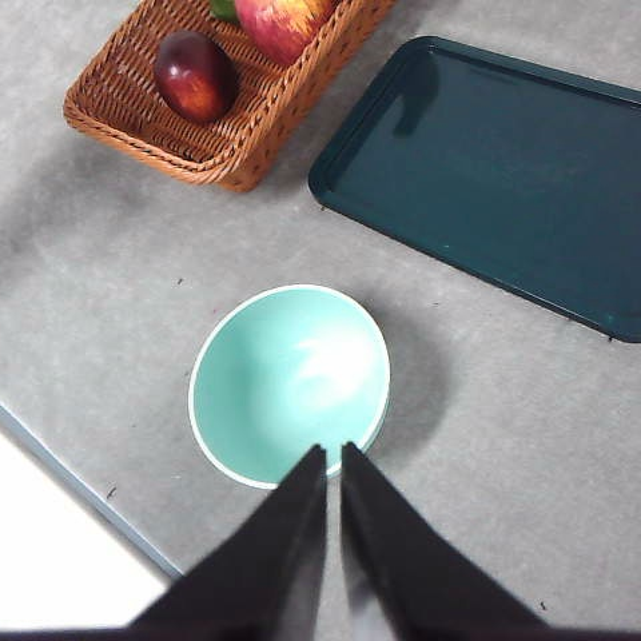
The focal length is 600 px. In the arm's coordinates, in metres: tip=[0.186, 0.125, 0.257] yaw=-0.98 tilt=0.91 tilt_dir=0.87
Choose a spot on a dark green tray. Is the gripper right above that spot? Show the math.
Dark green tray: pixel (585, 194)
Going straight down, the gripper lands at: (475, 576)
Error right in the picture ≈ 0.092 m
Error up in the picture ≈ 0.222 m
Picture right, in the arm's axes = (cos(yaw), sin(yaw)) = (cos(-0.98), sin(-0.98)) = (0.557, -0.830)
Picture up, in the arm's axes = (-sin(yaw), cos(yaw)) = (0.830, 0.557)
Move = error right × picture right + error up × picture up = 0.092 × (0.557, -0.830) + 0.222 × (0.830, 0.557) = (0.236, 0.047) m
Goal = tip + move = (0.186, 0.125) + (0.236, 0.047) = (0.422, 0.172) m
Length of the move = √(0.236² + 0.047²) = 0.241 m
Lined up (within 0.02 m)? 0.241 ≥ 0.02, so no
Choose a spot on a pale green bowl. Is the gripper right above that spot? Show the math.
Pale green bowl: pixel (291, 370)
Going straight down, the gripper lands at: (475, 576)
Error right in the picture ≈ -0.106 m
Error up in the picture ≈ 0.127 m
Picture right, in the arm's axes = (cos(yaw), sin(yaw)) = (cos(-0.98), sin(-0.98)) = (0.557, -0.830)
Picture up, in the arm's axes = (-sin(yaw), cos(yaw)) = (0.830, 0.557)
Move = error right × picture right + error up × picture up = -0.106 × (0.557, -0.830) + 0.127 × (0.830, 0.557) = (0.046, 0.159) m
Goal = tip + move = (0.186, 0.125) + (0.046, 0.159) = (0.232, 0.284) m
Length of the move = √(0.046² + 0.159²) = 0.166 m
Lined up (within 0.02 m)? 0.166 ≥ 0.02, so no
